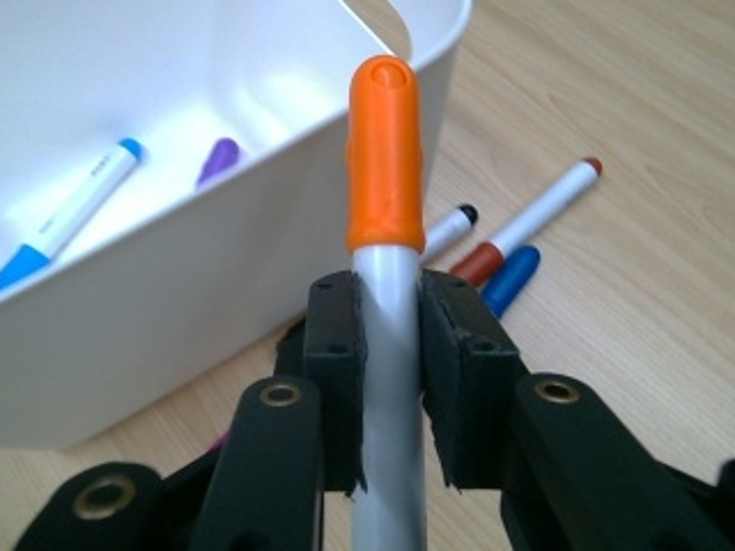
From the viewpoint of this photo, the surface at x=409, y=490 is 90 mm away.
Seen from the camera, the surface at x=547, y=228 lies at a depth of 293 mm.
In this image, the depth of the surface at x=111, y=205 is roughly 297 mm.
From the viewpoint of this photo, the surface at x=244, y=352 is 263 mm away.
